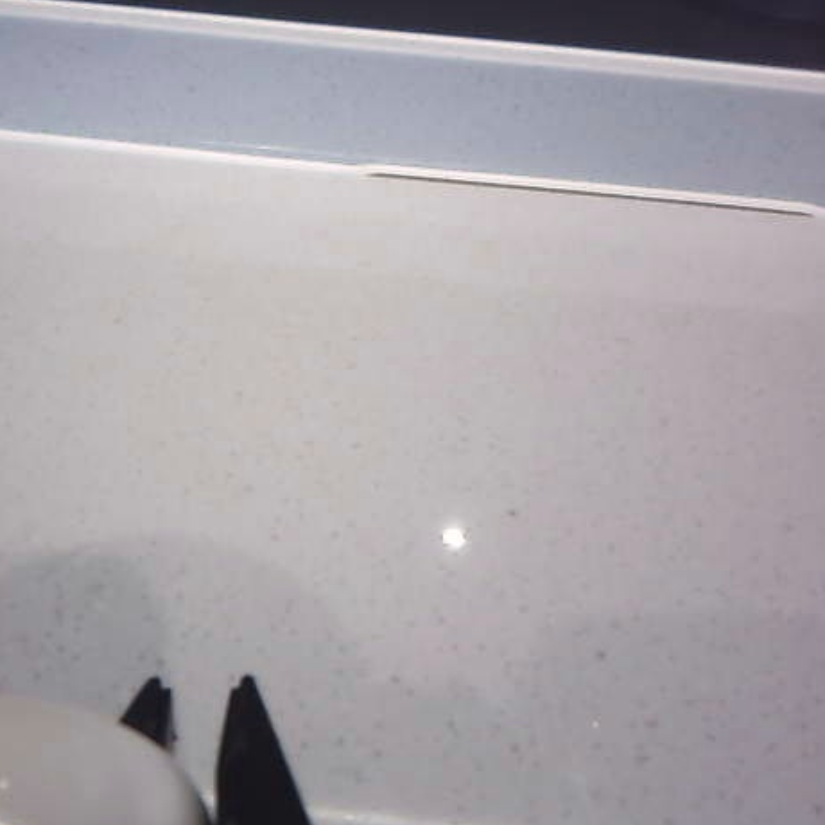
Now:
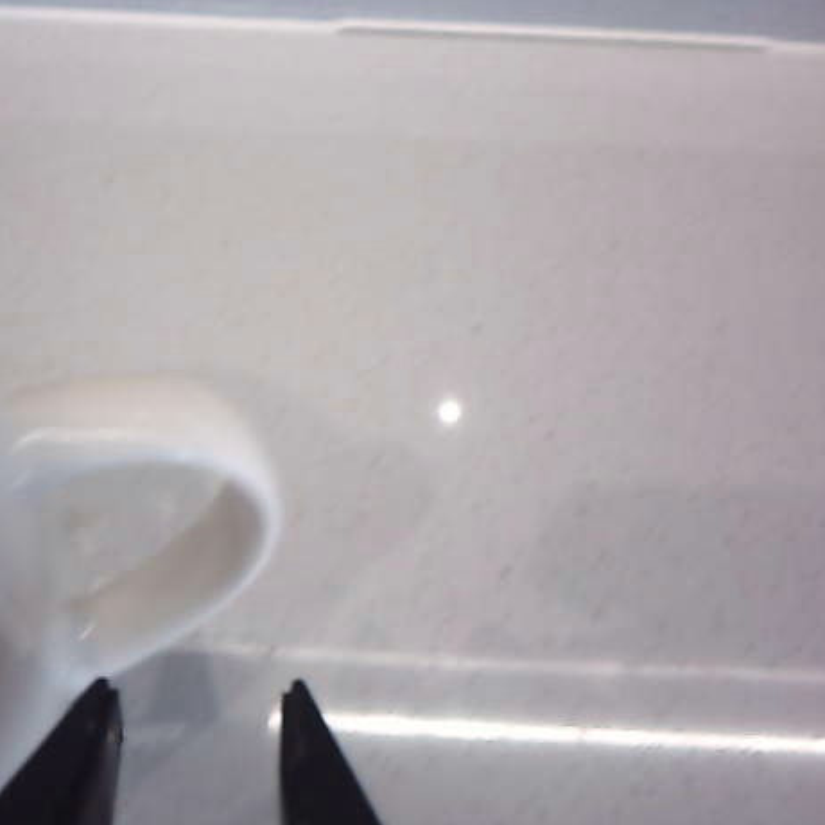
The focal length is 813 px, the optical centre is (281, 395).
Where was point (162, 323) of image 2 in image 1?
[163, 486]
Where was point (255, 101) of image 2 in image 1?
[280, 242]
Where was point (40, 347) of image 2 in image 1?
[24, 507]
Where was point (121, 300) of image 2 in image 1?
[120, 455]
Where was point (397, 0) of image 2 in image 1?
[429, 148]
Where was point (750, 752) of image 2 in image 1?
out of view
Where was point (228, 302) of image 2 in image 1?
[238, 463]
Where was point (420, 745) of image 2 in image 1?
out of view
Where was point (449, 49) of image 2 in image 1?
[481, 198]
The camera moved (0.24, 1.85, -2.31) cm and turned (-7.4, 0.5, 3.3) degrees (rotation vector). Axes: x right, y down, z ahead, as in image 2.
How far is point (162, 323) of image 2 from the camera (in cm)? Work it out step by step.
In image 1: (163, 486)
Lens distortion: small
Corrected for the turn = (163, 486) rotated by (7.4, -0.5, -3.3) degrees = (159, 388)
Shift in y = 388 − 323 = 65 px
Pixels from centre = 388 − 395 = -7 px
Depth = (focal length × move down − pixels from centre × move ahead) / shift = (813 × 1.85 − (-7) × (-2.31)) / 65 = (1504.05 − 16.17) / 65 = 1487.88 / 65 = 22.9 cm
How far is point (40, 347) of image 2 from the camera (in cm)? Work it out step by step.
In image 1: (24, 507)
Lens distortion: small
Corrected for the turn = (24, 507) rotated by (7.4, -0.5, -3.3) degrees = (23, 416)
Shift in y = 416 − 347 = 69 px
Pixels from centre = 416 − 395 = 21 px
Depth = (focal length × move down − pixels from centre × move ahead) / shift = (813 × 1.85 − 21 × (-2.31)) / 69 = (1504.05 − (-48.51)) / 69 = 1552.56 / 69 = 22.5 cm
